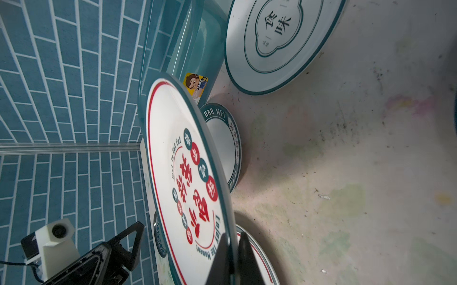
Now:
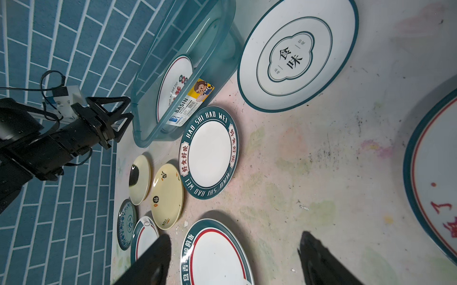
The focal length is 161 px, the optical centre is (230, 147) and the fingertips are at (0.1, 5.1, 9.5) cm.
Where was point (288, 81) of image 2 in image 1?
[280, 50]
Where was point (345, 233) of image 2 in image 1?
[382, 223]
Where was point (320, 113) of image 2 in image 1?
[325, 77]
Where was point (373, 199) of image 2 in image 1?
[415, 174]
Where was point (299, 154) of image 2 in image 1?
[308, 135]
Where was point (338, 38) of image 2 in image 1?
out of view
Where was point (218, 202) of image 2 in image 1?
[233, 203]
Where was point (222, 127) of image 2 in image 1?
[222, 123]
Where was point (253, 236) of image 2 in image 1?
[274, 235]
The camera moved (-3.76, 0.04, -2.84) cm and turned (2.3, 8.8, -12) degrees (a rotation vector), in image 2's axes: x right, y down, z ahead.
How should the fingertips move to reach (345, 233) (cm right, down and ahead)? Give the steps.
In image 1: (382, 223)
Lens distortion: small
With the camera's turn undone = (382, 223) rotated by (-2.3, -8.8, 12) degrees = (327, 247)
Parallax in x = 327 - 345 = -18 px
Pixels from centre = 327 - 230 = 97 px
Depth = (focal length * move right - pixels from centre * move ahead) / parallax = (161 * (-3.76) - 97 * (-2.84)) / (-18) = (-605.36 - (-275.48)) / (-18) = -329.88 / (-18) = 18.3 cm
Right of the camera: about 13.1 cm
Down from the camera: about 9.2 cm
From the fingertips = (right, down, depth) - fingertips = (13.1, 9.2, 18.3) - (0.1, 5.1, 9.5) = (13.0, 4.1, 8.8) cm
Between the fingers? no
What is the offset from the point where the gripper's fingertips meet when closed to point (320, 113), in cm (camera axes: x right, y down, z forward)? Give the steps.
In image 1: (325, 77)
Lens distortion: small, but non-square pixels can throw off triangulation
Estimated depth: about 22.3 cm
Right of the camera: about 12.6 cm
Down from the camera: about -4.4 cm
From the fingertips = (right, down, depth) - fingertips = (12.6, -4.4, 22.3) - (0.1, 5.1, 9.5) = (12.5, -9.5, 12.8) cm
Between the fingers? no
